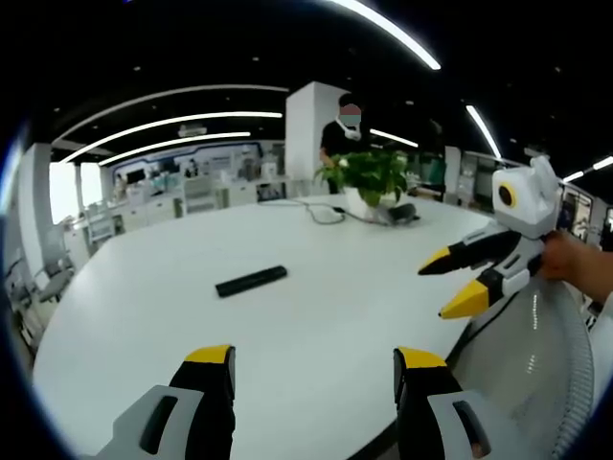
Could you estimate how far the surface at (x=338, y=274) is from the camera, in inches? 16.6 inches.
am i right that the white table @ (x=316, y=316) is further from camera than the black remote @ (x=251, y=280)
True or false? False.
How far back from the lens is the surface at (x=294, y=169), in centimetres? 335.5 centimetres.
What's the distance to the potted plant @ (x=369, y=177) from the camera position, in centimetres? 69.4 centimetres.
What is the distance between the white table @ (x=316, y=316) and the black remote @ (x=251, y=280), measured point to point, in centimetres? 15.3 centimetres.
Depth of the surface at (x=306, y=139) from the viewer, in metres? 2.926 metres.
